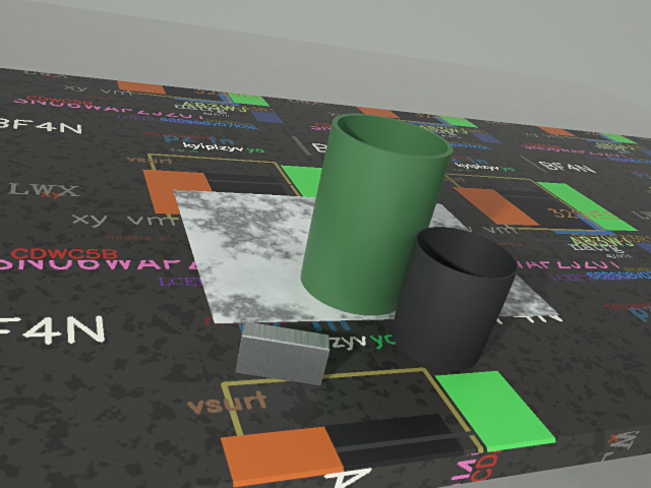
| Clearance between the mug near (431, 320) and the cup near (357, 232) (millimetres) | 5 |
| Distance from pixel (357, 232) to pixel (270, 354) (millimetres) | 116 |
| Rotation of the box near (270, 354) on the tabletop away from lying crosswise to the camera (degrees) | 1 |
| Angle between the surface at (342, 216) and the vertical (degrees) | 0 |
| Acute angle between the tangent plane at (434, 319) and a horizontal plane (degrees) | 88 |
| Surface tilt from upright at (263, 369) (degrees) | 0 |
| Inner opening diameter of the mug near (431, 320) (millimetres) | 71 |
